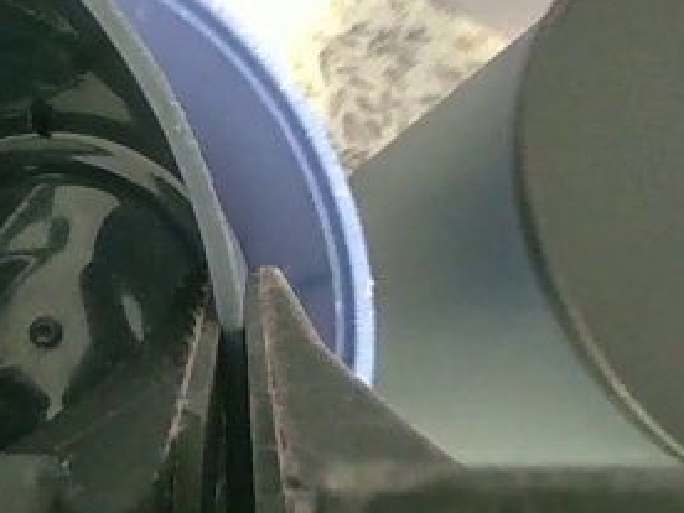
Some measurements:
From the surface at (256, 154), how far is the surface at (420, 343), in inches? About 6.1in apart.
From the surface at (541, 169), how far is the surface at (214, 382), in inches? About 10.6in apart.
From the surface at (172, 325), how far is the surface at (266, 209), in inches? About 8.3in apart.
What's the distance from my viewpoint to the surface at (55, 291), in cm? Estimated at 22.3cm.
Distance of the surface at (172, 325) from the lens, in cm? The depth is 11.4cm.
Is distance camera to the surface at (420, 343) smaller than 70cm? Yes
